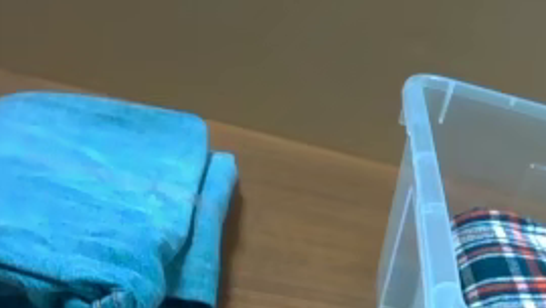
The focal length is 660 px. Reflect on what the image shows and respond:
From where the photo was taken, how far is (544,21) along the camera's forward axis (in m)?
0.546

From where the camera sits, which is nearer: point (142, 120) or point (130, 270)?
point (130, 270)

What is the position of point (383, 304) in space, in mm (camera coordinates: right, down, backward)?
(71, 97, -411)

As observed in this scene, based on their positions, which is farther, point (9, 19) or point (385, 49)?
point (9, 19)

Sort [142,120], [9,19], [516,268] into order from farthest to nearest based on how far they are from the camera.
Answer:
[9,19], [142,120], [516,268]

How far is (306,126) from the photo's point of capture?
62.3 centimetres

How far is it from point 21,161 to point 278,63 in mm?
256

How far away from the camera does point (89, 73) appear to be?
0.639m

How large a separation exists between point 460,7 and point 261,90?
0.190 metres

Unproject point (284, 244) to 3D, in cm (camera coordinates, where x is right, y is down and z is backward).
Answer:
(0.9, 6.4, -46.9)

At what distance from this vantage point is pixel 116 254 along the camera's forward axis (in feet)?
1.079

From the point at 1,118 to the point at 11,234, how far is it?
166 mm

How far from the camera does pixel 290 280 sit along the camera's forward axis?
0.429 m

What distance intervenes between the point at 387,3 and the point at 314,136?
5.50 inches

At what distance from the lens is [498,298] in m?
0.339

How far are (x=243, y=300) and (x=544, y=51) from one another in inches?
13.63

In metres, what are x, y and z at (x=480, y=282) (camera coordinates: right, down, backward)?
(0.117, 0.072, -0.354)

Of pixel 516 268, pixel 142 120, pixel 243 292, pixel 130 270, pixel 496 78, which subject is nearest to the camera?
pixel 130 270

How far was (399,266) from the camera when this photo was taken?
40.3cm

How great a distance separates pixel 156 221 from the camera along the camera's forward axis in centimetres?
38.6

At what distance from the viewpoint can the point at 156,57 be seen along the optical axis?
0.622m

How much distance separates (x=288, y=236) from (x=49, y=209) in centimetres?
17.3

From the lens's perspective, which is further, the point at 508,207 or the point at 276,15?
the point at 276,15
